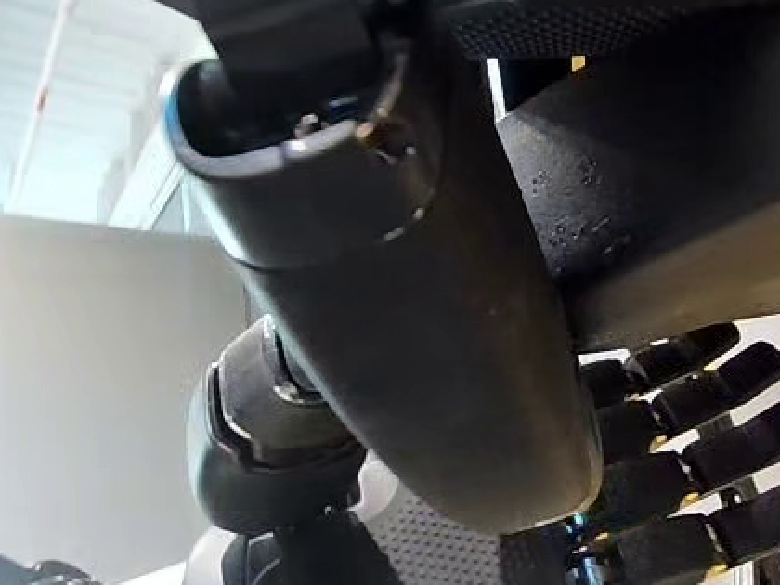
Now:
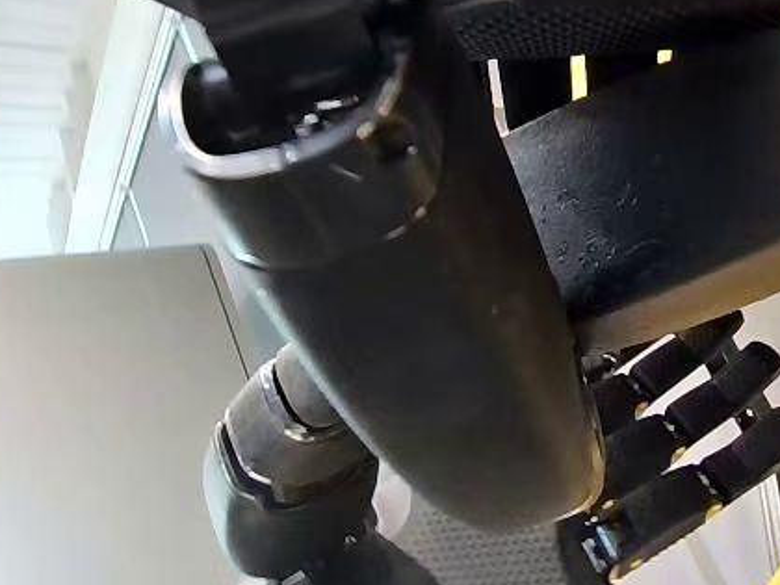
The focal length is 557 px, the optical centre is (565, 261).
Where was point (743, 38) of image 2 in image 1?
on the gripper
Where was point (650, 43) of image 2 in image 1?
on the gripper
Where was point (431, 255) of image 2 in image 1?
on the gripper
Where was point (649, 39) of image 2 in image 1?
on the gripper
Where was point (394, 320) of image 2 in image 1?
on the gripper
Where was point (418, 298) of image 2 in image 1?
on the gripper
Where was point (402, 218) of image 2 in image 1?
on the gripper
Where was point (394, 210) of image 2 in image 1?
on the gripper
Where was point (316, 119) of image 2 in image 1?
on the gripper
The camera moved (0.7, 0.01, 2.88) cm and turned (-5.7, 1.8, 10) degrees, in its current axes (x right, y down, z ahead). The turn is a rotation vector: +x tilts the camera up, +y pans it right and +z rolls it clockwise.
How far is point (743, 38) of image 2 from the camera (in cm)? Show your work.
In image 1: it moves with the camera, so can't triangulate
Depth ≈ 7.9 cm
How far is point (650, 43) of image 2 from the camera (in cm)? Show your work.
In image 1: it moves with the camera, so can't triangulate
Depth ≈ 7.7 cm
